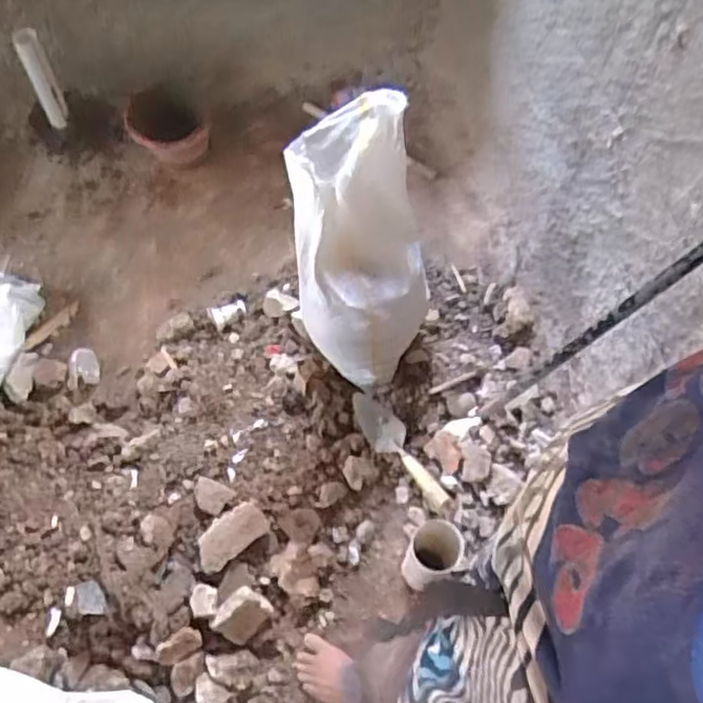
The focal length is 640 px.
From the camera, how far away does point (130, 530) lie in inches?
48.24

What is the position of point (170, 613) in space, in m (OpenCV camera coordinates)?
(-0.332, 0.481, 1.178)

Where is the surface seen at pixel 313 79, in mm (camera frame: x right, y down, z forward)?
(-110, -784, 1848)

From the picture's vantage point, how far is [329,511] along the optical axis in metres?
1.334

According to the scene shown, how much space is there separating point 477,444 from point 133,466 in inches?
28.43

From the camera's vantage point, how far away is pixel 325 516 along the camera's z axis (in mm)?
1329

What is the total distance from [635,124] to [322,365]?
78.1 cm

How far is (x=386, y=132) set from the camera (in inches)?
44.43

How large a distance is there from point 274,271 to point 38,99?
2.357ft

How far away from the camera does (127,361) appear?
1506 millimetres

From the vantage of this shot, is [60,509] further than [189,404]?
No

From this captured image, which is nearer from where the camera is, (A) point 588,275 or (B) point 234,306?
(A) point 588,275

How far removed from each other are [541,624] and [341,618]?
3.278 feet

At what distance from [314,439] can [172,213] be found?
70.6 cm

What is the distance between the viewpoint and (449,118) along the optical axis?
1713mm

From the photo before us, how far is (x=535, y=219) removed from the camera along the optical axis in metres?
1.453

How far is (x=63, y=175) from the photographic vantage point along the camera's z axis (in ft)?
5.412

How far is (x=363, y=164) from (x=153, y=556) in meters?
0.828

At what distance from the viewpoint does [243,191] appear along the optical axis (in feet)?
5.484

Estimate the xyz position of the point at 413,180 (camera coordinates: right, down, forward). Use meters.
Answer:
(0.162, -0.444, 1.669)

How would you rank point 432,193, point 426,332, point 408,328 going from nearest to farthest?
point 408,328
point 426,332
point 432,193

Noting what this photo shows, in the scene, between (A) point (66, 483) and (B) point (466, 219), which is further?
(B) point (466, 219)

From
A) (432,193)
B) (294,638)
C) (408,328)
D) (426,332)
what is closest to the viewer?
(294,638)
